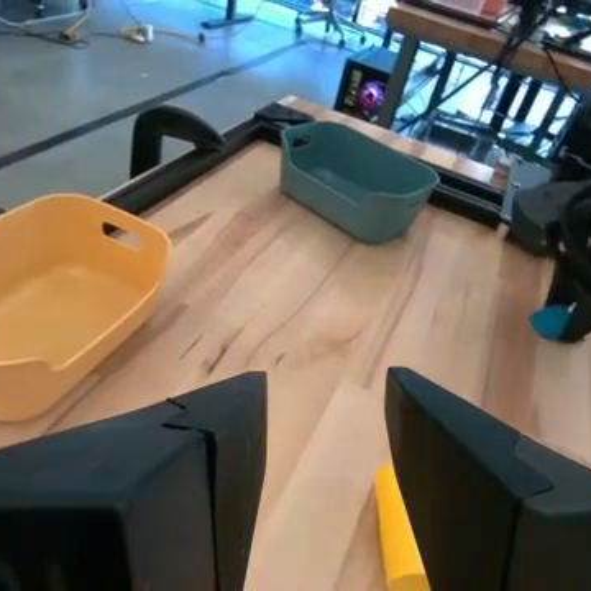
The yellow block within 100 mm of the fingers' ends? Return a boolean. -> false
